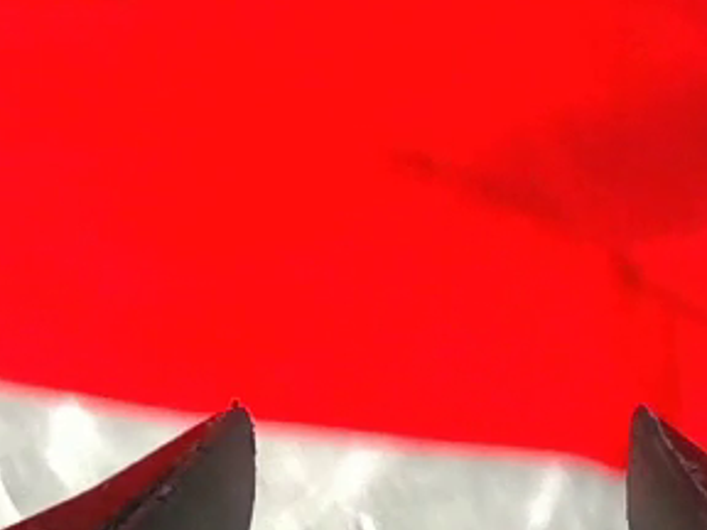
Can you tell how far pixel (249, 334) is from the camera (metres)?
0.240m

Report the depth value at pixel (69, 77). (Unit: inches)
8.5in

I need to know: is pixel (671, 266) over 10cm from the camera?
yes

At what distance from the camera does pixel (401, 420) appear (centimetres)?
25.1cm

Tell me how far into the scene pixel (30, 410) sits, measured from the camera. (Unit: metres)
0.254m

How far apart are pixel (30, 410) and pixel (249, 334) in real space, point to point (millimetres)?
61mm

